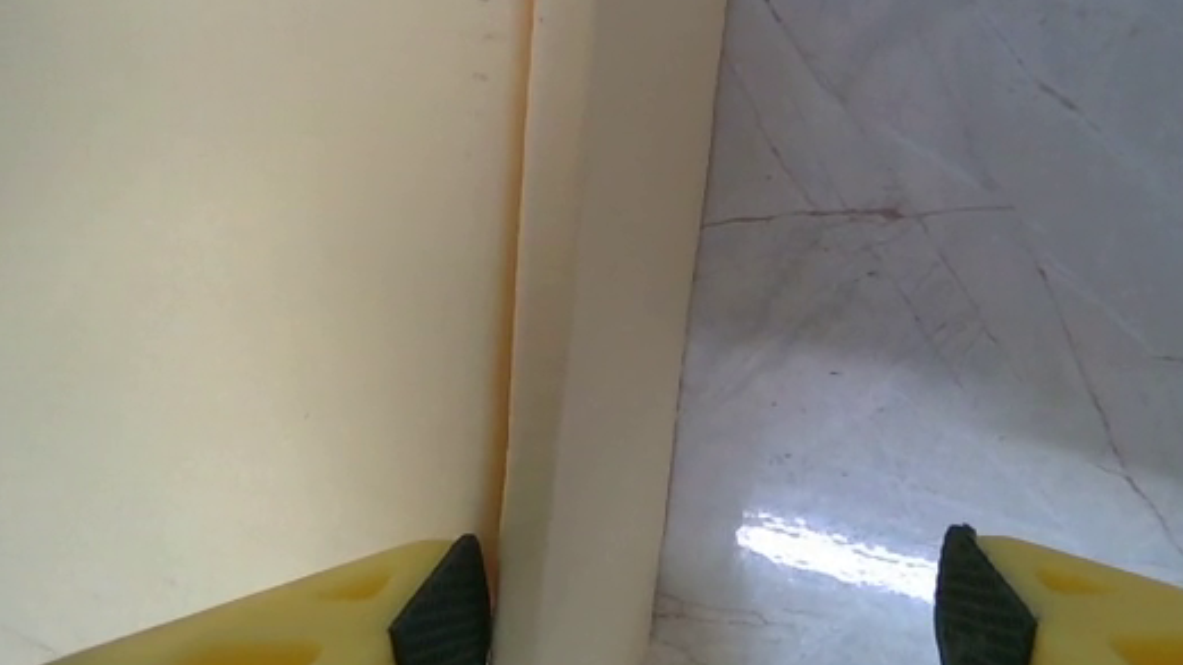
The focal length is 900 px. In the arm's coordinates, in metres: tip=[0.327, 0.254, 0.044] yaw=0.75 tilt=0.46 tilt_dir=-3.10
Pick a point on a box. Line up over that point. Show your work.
Box: pixel (230, 268)
Spot straight below the gripper: (791, 465)
Offset right in the picture ≈ -0.055 m
Offset up in the picture ≈ 0.032 m
Picture right, in the arm's axes = (cos(yaw), sin(yaw)) = (cos(0.75), sin(0.75)) = (0.732, 0.682)
Picture up, in the arm's axes = (-sin(yaw), cos(yaw)) = (-0.682, 0.732)
Move = offset right × picture right + offset up × picture up = -0.055 × (0.732, 0.682) + 0.032 × (-0.682, 0.732) = (-0.062, -0.014) m
New position = tip + move = (0.327, 0.254) + (-0.062, -0.014) = (0.265, 0.240) m
Distance to move = √((-0.062)² + (-0.014)²) = 0.064 m
Lined up before the move (within 0.02 m)? 0.064 ≥ 0.02, so no
